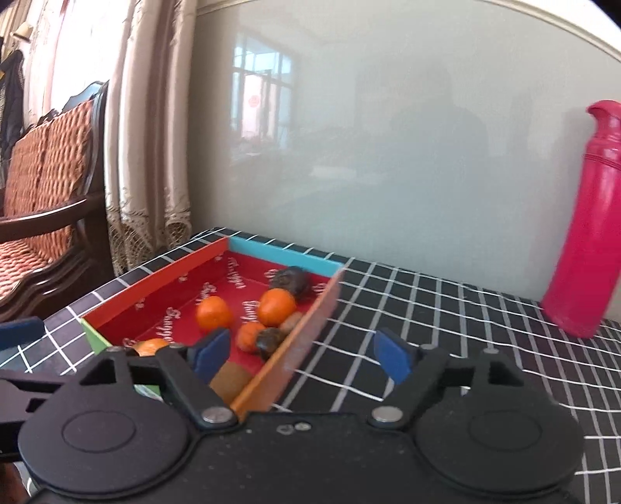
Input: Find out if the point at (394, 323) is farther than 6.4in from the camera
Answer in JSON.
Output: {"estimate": true}
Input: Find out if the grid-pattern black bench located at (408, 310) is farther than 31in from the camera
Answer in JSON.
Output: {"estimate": false}
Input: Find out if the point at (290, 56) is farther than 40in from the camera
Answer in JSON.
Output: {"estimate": false}
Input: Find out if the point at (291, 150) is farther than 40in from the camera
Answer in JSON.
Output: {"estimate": false}
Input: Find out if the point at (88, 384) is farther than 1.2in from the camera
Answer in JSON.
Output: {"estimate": true}
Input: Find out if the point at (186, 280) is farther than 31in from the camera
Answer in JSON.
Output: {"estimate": false}
